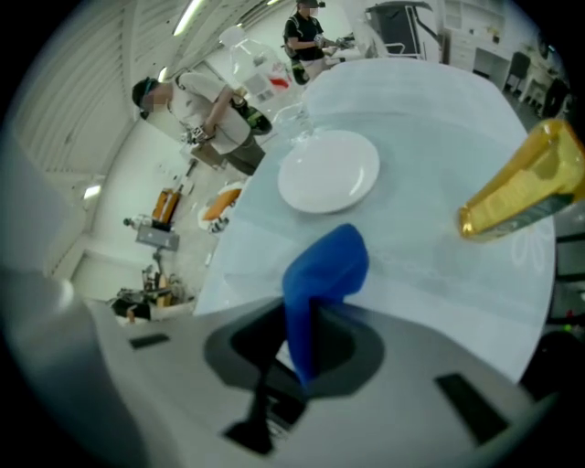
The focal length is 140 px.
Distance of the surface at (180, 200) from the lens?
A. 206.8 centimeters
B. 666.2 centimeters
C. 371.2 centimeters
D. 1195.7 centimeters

C

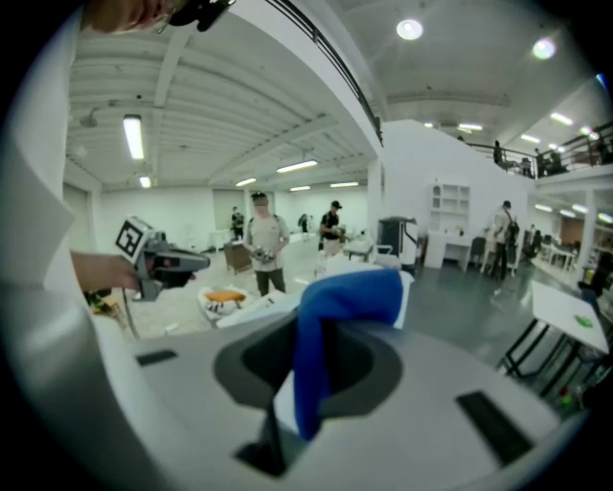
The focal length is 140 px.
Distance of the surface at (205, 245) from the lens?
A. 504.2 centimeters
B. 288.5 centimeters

A

